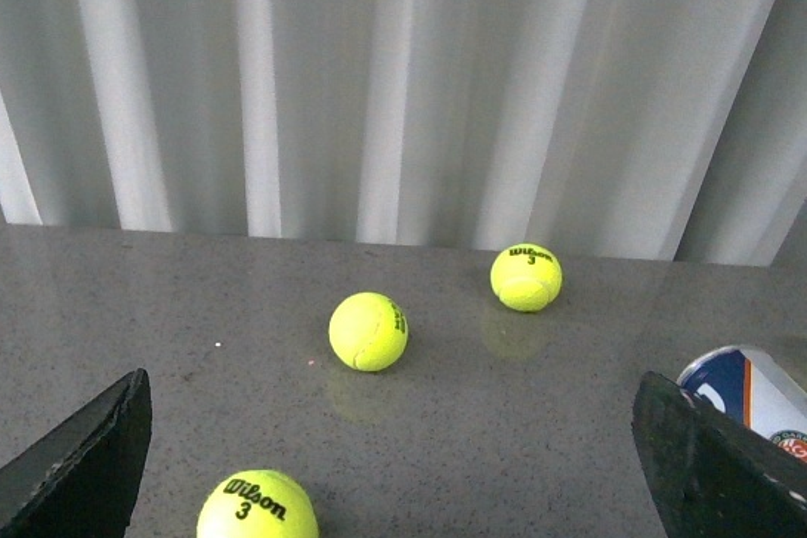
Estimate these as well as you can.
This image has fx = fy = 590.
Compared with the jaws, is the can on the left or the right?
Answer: Right.
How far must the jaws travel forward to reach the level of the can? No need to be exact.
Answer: Approx. 189 mm.
